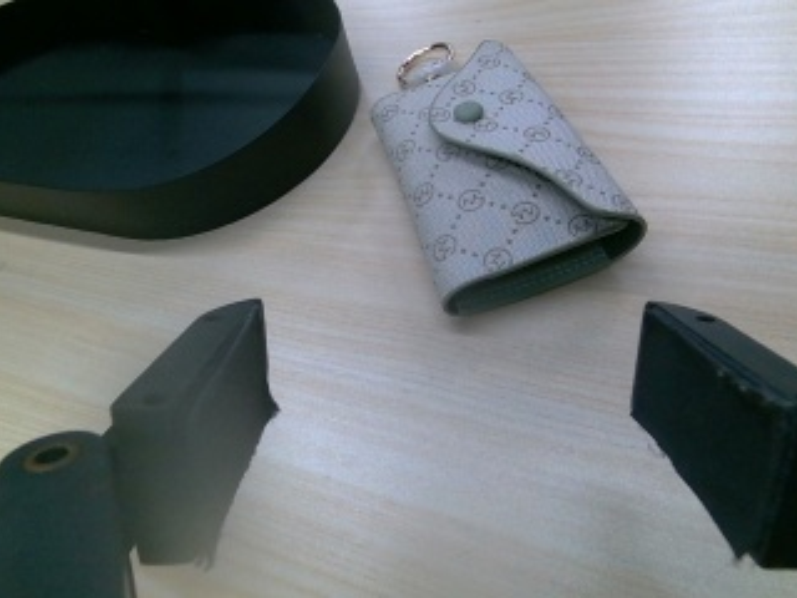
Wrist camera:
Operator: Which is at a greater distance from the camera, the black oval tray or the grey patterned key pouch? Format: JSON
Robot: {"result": "black oval tray"}
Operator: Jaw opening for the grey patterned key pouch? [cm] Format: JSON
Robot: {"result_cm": 6.0}
